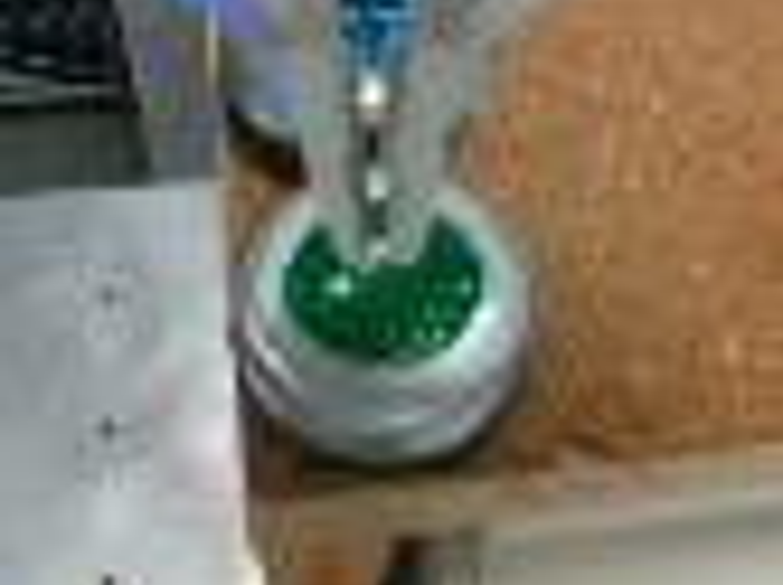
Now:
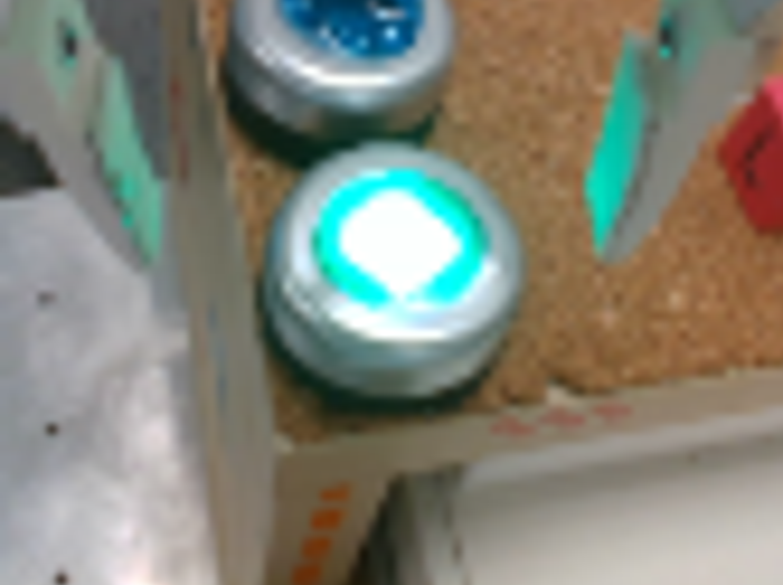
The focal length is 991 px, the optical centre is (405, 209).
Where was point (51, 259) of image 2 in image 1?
[118, 257]
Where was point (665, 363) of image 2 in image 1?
[709, 427]
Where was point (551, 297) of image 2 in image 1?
[577, 343]
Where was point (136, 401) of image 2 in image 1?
[194, 405]
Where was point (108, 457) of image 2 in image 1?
[163, 462]
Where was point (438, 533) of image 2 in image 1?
out of view
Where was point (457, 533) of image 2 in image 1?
out of view
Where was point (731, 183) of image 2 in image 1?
out of view
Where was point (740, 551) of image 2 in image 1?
out of view
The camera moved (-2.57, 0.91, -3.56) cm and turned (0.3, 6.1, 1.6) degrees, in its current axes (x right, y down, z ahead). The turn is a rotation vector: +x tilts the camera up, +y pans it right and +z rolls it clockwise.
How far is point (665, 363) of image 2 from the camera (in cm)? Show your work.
Same point in image 1: (709, 427)
Lens distortion: small
Without the rotation = (709, 427) rotated by (-0.3, -6.1, -1.6) degrees = (603, 420)
Parallax in x = 603 - 665 = -62 px
Pixels from centre = 603 - 405 = 198 px
Depth = (focal length * move right - pixels from centre * move ahead) / parallax = (991 * (-2.57) - 198 * (-3.56)) / (-62) = (-2546.87 - (-704.88)) / (-62) = -1841.99 / (-62) = 29.7 cm
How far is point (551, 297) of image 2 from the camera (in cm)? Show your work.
Same point in image 1: (577, 343)
Lens distortion: small
Without the rotation = (577, 343) rotated by (-0.3, -6.1, -1.6) degrees = (474, 343)
Parallax in x = 474 - 551 = -77 px
Pixels from centre = 474 - 405 = 69 px
Depth = (focal length * move right - pixels from centre * move ahead) / parallax = (991 * (-2.57) - 69 * (-3.56)) / (-77) = (-2546.87 - (-245.64)) / (-77) = -2301.23 / (-77) = 29.9 cm
